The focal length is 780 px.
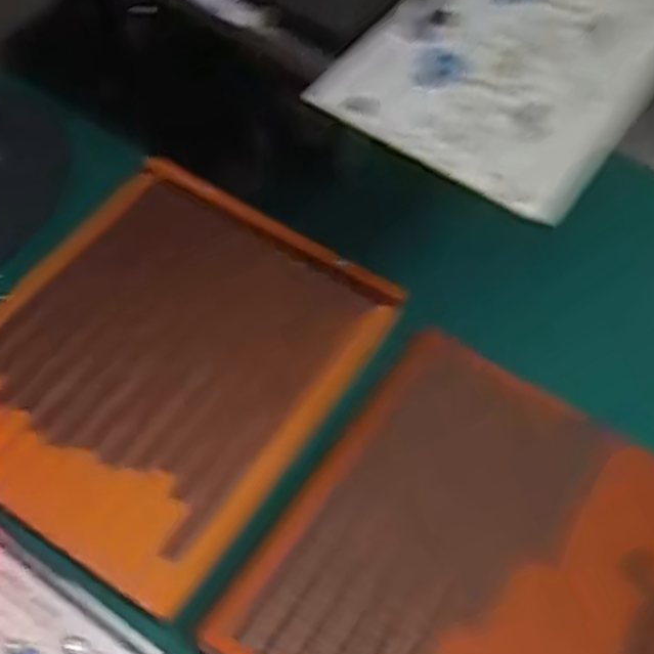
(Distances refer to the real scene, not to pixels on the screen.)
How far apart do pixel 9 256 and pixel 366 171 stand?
23.8cm

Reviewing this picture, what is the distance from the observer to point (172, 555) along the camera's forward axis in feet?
1.172

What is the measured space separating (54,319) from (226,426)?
0.372 ft

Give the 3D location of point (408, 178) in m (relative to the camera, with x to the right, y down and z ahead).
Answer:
(0.050, -0.095, 0.561)

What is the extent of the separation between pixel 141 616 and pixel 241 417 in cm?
11.8

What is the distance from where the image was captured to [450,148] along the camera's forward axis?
37.0 centimetres

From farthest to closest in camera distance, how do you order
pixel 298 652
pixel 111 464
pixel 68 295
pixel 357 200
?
1. pixel 357 200
2. pixel 68 295
3. pixel 111 464
4. pixel 298 652

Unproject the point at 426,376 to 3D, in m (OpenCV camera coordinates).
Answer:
(0.054, 0.030, 0.455)

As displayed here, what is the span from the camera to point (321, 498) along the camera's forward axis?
394mm

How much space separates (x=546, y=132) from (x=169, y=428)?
221 millimetres

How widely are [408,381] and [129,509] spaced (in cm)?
17.4

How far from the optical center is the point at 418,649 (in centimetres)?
35.6

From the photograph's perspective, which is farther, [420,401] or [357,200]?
[357,200]

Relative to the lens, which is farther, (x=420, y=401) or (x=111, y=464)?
(x=420, y=401)

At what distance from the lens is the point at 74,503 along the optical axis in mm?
362

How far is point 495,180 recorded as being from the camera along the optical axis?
0.364m

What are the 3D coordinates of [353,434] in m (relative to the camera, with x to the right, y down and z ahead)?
(0.014, 0.059, 0.425)

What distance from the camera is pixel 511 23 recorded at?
42.4cm

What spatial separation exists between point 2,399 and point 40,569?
91mm

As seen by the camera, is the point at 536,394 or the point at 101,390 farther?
the point at 536,394

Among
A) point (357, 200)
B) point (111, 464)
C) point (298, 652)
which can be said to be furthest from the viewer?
point (357, 200)

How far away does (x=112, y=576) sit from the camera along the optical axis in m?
0.348

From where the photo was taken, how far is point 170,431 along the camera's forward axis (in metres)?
0.398
